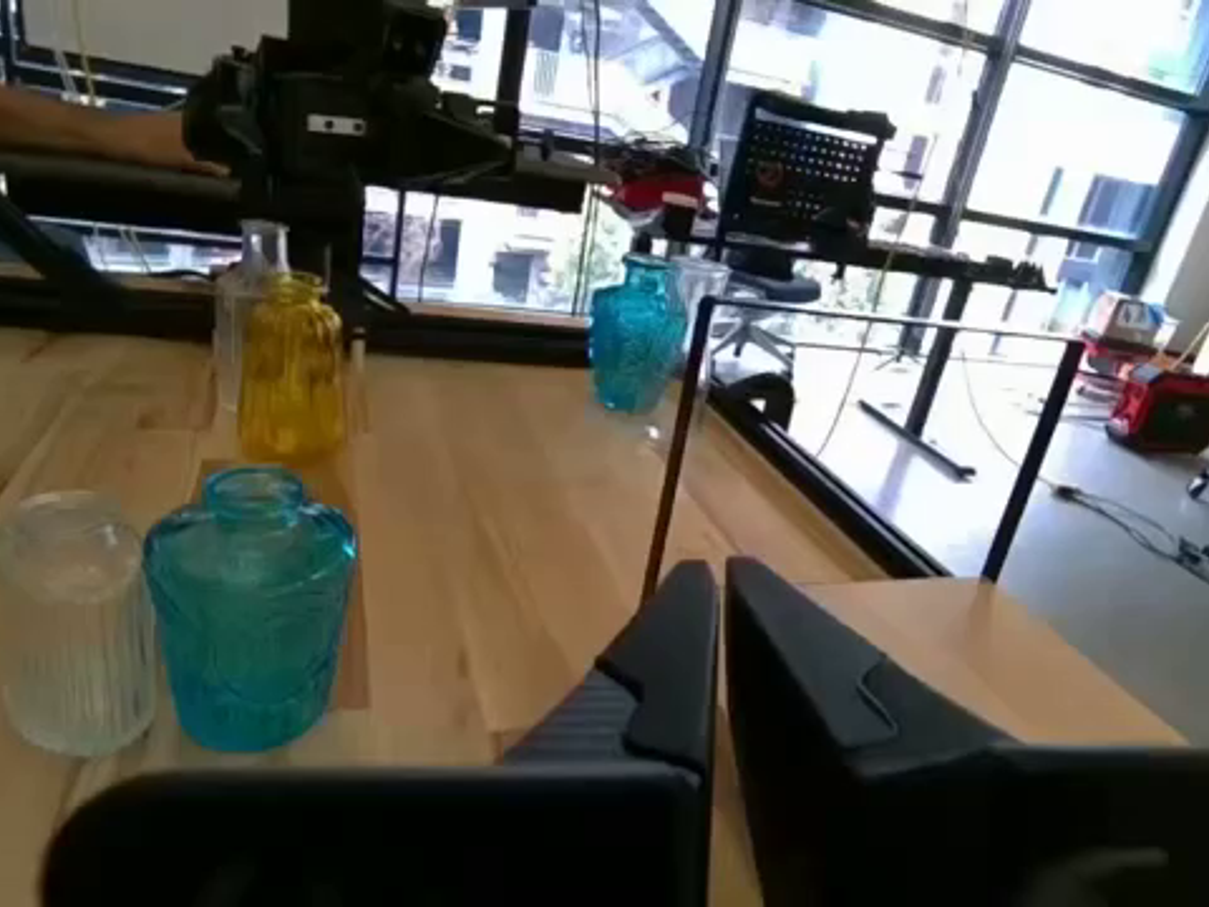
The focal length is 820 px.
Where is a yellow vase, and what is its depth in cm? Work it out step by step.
Position in the image: (290, 389)
Endpoints: (243, 367), (343, 367)
Span in the image = 343 - 243 = 100 px
Physical span: about 5.8 cm
Distance from the camera = focal length * physical span / span in the image = 820 * 5.8 / 100 = 47.6 cm
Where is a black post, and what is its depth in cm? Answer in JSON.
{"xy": [1018, 500], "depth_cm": 42.6}
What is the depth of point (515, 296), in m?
3.53
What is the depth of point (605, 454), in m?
0.61
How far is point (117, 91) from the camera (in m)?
2.50
